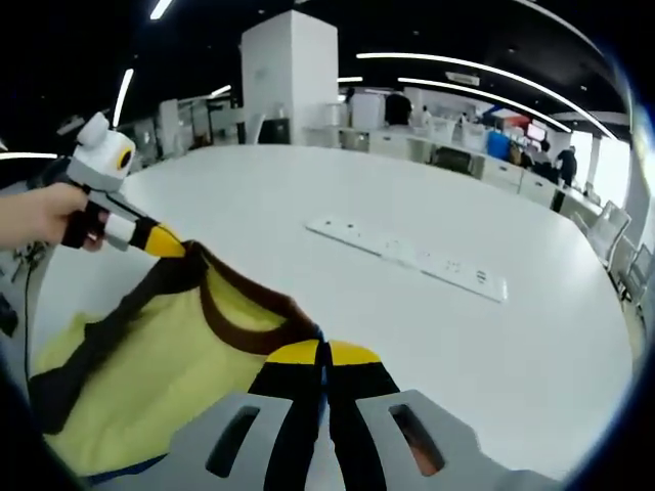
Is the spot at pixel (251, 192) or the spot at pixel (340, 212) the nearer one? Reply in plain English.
Looks like the spot at pixel (340, 212).

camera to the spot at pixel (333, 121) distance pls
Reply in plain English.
About 86.7 inches from the camera.

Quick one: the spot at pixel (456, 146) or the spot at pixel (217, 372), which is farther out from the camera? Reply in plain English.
the spot at pixel (456, 146)

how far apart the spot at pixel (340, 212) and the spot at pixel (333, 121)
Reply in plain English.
Approximately 90.5 inches.

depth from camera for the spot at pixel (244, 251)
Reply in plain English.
It's about 10.9 inches away.

